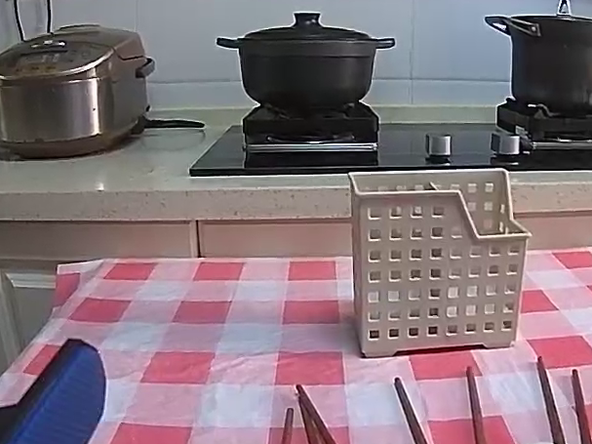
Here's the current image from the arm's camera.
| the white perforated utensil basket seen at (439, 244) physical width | 5.7 inches |
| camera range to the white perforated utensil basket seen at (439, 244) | 19.2 inches |
